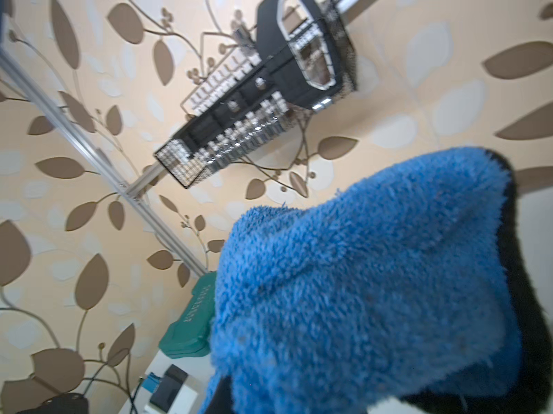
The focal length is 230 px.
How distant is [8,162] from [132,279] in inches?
18.41

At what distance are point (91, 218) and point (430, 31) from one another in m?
0.969

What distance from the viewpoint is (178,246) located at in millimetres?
903

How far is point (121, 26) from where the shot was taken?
1.609 feet

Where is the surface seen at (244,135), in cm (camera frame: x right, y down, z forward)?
(-5.0, -10.4, 35.8)

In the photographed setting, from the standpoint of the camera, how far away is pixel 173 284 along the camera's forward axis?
2.880ft

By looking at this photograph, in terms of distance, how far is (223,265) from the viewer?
87 millimetres

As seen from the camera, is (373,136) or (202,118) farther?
(373,136)

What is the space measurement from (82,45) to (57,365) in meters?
0.771

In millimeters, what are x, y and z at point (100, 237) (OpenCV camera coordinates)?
(-582, 93, 747)

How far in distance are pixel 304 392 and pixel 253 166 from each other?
55.8 centimetres

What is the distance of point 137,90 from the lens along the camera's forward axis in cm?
57.5

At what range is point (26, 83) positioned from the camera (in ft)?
2.182

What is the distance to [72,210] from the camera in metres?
0.711

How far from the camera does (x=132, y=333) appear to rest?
2.420ft

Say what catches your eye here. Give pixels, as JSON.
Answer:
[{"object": "rag", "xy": [361, 286]}]

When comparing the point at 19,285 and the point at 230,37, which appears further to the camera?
the point at 19,285

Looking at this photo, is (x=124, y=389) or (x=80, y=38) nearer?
(x=80, y=38)
